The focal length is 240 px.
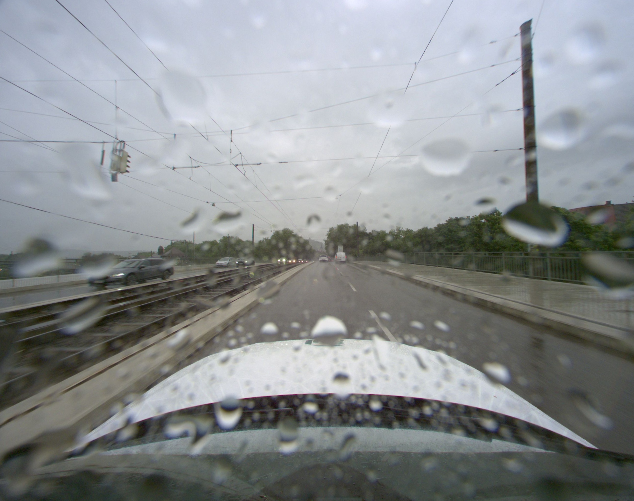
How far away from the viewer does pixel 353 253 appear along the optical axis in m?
79.7

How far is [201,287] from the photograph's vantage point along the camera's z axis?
10592mm

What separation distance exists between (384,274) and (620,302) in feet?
34.4

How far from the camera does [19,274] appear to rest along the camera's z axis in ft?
52.1

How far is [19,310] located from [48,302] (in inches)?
38.2

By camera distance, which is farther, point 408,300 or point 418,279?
point 418,279

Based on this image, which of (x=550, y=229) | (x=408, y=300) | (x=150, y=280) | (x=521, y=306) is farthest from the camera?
(x=550, y=229)

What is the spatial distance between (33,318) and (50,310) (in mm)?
1009

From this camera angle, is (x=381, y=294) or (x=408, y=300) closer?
(x=408, y=300)

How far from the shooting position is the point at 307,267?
88.2 ft

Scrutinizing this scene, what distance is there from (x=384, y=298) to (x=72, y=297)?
422 inches

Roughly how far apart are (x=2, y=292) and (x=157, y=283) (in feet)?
23.9

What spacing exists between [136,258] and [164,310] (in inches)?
981

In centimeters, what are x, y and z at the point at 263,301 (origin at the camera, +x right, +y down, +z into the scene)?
(-180, 160, 729)

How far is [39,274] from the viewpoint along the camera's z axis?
17.1m

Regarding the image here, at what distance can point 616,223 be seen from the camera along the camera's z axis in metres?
34.8

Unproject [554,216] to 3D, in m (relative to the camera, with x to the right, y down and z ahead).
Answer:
(29.19, -4.02, 29.72)

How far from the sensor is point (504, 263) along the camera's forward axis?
1204 centimetres

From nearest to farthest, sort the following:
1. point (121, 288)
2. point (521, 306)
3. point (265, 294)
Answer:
point (521, 306)
point (265, 294)
point (121, 288)

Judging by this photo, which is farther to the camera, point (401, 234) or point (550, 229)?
point (401, 234)

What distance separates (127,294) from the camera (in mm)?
9312

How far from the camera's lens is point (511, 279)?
10573 millimetres

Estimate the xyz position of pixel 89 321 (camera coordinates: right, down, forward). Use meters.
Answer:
(-4.87, 1.50, 4.99)
